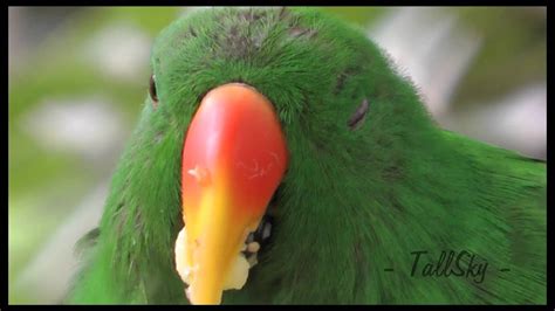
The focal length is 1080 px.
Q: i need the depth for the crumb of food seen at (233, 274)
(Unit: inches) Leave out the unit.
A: 8
